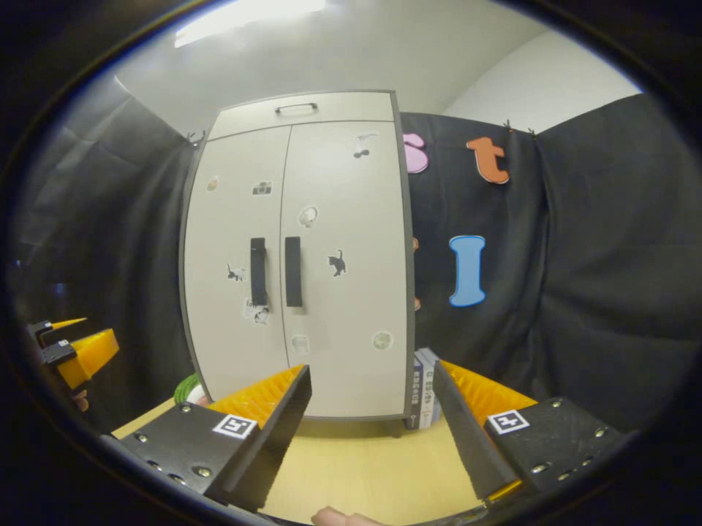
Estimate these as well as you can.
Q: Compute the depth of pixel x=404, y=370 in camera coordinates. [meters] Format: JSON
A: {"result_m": 0.520}
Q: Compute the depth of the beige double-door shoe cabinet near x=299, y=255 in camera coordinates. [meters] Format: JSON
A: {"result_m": 0.519}
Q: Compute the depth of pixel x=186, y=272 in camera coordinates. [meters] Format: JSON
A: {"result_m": 0.522}
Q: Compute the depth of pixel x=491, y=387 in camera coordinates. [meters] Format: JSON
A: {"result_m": 0.089}
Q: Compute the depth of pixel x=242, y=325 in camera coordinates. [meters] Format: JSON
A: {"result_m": 0.527}
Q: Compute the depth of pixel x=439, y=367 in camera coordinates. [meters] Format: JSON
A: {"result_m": 0.126}
